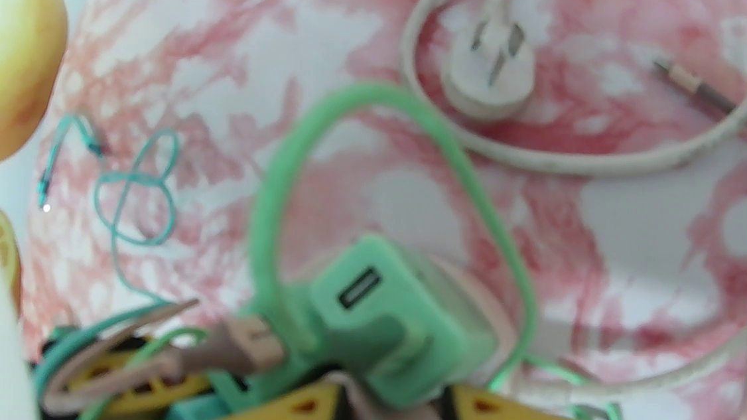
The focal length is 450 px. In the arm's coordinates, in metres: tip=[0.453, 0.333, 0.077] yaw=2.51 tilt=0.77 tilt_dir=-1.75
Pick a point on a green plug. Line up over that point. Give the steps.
Green plug: at (391, 319)
Where the gripper would land: (415, 405)
Error right in the picture ≈ -0.005 m
Error up in the picture ≈ 0.021 m
Picture right, in the arm's axes = (cos(yaw), sin(yaw)) = (cos(2.51), sin(2.51)) = (-0.807, 0.590)
Picture up, in the arm's axes = (-sin(yaw), cos(yaw)) = (-0.590, -0.807)
Move = error right * picture right + error up * picture up = -0.005 * (-0.807, 0.590) + 0.021 * (-0.590, -0.807) = (-0.008, -0.020) m
Target = tip + move = (0.453, 0.333) + (-0.008, -0.020) = (0.445, 0.313) m
Distance to move = sqrt((-0.008)^2 + (-0.020)^2) = 0.022 m
Already lined up (within 0.02 m)? 0.022 >= 0.02, so no
